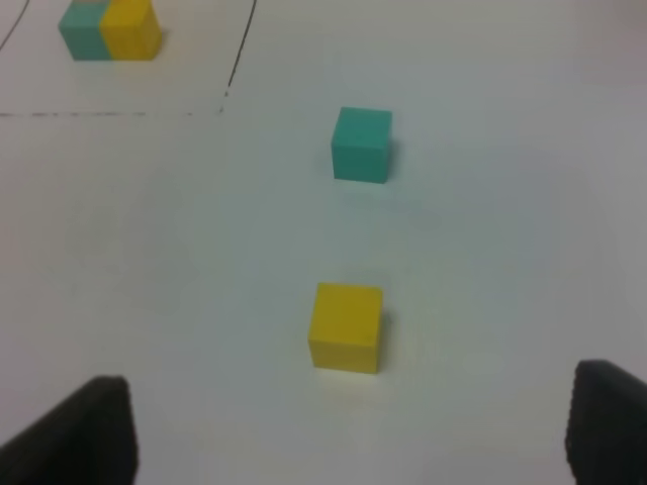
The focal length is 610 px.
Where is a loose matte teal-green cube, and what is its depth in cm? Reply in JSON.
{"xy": [361, 144], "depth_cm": 40.5}
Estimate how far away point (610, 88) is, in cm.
47.3
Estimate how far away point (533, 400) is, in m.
0.325
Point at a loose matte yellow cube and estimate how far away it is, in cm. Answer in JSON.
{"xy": [346, 325], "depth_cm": 32.0}
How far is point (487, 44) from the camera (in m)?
0.518
